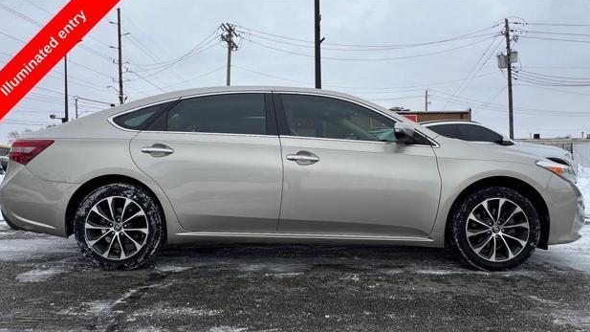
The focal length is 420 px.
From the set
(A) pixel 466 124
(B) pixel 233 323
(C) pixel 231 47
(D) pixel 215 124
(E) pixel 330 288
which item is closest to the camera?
(B) pixel 233 323

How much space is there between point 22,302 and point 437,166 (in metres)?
3.18

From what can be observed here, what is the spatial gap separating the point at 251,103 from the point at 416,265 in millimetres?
2012

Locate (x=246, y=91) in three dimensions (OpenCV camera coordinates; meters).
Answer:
(-0.43, -0.66, 3.70)

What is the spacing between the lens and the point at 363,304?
2.73 metres

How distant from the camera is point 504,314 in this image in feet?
8.57

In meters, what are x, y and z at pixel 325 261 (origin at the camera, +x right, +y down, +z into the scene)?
(0.27, 0.86, 3.77)

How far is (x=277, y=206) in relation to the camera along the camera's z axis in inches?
133

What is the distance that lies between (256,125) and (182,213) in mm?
951

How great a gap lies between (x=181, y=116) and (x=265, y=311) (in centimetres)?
184

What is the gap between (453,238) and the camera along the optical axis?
3460 mm

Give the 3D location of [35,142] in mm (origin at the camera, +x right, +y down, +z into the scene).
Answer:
(-2185, -202, 3530)

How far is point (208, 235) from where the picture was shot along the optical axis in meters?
3.45

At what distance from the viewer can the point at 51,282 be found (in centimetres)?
318

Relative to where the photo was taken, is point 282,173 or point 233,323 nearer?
point 233,323

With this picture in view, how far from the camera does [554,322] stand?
2.50 metres

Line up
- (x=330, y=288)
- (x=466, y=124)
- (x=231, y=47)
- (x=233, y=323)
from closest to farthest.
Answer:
(x=233, y=323), (x=330, y=288), (x=466, y=124), (x=231, y=47)

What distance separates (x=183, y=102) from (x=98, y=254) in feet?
4.70

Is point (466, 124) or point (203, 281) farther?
point (466, 124)

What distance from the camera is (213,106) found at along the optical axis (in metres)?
3.65

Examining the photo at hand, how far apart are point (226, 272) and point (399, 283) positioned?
1377mm

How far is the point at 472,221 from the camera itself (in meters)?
3.44

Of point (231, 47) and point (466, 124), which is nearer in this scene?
point (466, 124)
